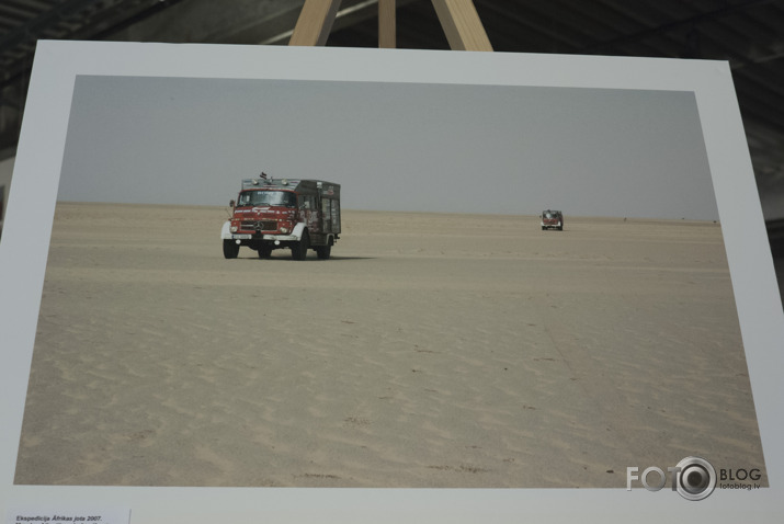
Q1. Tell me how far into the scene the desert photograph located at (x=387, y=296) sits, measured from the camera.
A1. Roughly 61.3 cm.

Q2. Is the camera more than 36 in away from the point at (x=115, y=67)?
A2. No.

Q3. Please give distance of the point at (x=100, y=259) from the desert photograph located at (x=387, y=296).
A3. Roughly 25.5 cm.

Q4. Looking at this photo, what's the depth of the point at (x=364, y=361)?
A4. I'd estimate 56.9 cm.

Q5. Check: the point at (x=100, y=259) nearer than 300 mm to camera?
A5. No.

